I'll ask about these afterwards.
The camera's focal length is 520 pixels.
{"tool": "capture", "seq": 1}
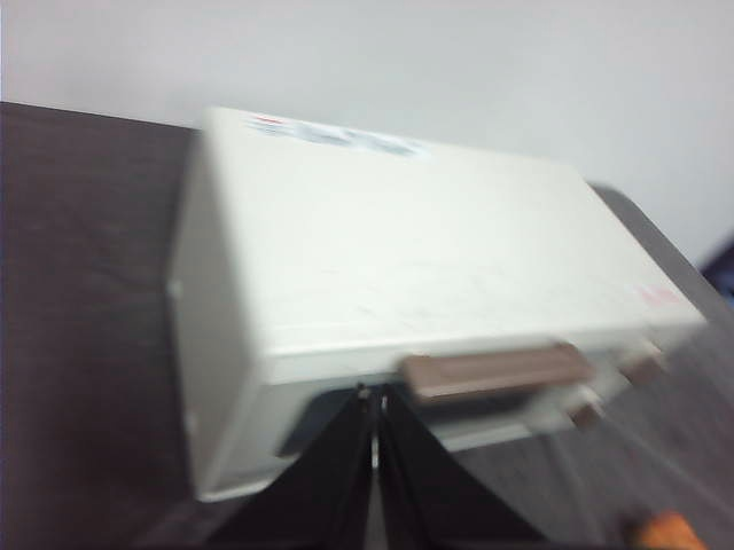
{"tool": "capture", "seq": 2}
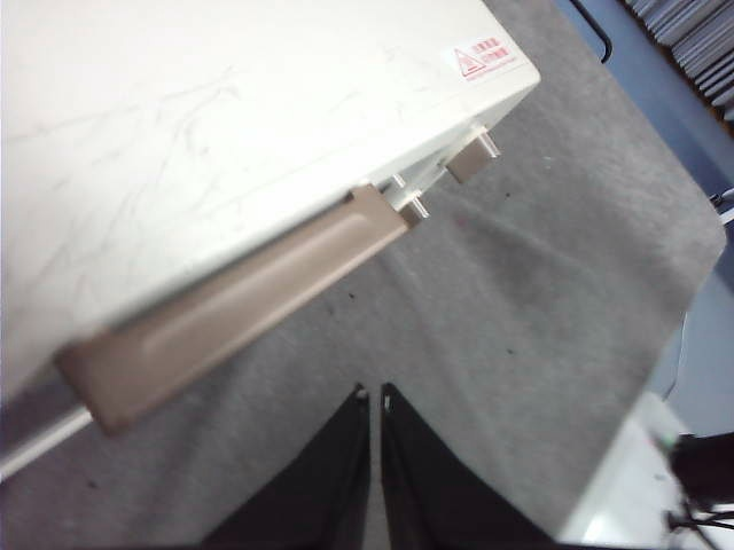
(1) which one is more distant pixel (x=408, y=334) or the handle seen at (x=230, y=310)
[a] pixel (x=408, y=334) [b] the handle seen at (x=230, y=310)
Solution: [a] pixel (x=408, y=334)
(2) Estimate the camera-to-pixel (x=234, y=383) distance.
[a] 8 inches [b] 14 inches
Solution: [b] 14 inches
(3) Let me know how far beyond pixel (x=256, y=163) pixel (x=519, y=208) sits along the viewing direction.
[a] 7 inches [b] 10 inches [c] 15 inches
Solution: [c] 15 inches
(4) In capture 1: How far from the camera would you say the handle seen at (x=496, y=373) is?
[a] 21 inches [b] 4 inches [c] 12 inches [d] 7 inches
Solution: [c] 12 inches
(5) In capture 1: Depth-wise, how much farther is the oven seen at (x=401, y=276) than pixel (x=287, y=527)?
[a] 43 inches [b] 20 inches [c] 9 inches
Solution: [c] 9 inches
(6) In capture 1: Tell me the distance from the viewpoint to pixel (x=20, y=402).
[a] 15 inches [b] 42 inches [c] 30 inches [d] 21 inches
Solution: [a] 15 inches
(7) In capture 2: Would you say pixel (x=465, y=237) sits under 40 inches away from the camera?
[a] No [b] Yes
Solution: [b] Yes
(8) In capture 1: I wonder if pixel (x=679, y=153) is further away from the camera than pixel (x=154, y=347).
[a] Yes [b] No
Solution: [a] Yes
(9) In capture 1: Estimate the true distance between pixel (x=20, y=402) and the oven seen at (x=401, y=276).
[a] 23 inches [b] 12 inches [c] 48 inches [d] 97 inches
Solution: [b] 12 inches
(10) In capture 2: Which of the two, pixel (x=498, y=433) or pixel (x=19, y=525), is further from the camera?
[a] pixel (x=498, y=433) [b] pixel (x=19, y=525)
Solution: [a] pixel (x=498, y=433)
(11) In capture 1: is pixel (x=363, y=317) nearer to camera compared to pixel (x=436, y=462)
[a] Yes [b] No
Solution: [b] No
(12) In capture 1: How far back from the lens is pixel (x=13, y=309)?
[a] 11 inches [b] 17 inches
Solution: [b] 17 inches
